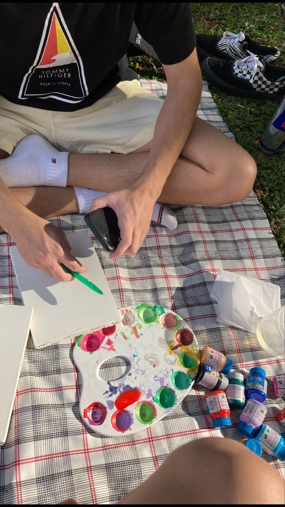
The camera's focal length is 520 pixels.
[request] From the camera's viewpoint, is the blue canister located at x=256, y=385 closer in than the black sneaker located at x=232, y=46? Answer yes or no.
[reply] Yes
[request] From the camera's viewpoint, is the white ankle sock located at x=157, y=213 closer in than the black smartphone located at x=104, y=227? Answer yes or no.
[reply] No
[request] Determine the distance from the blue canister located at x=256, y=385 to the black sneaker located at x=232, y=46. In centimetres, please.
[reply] Roughly 109.9cm in a straight line.
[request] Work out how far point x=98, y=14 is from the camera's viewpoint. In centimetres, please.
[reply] 100.1cm or so.
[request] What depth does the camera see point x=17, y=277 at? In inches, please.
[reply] I'd say 41.9in.
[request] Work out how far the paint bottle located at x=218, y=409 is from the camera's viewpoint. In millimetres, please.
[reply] The depth is 975mm.
